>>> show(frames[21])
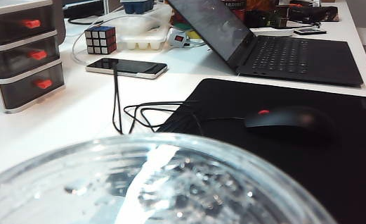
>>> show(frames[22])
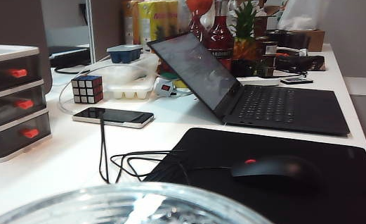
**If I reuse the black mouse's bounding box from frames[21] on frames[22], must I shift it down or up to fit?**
down

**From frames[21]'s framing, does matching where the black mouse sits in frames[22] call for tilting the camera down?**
no

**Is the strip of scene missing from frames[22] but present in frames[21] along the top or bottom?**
bottom

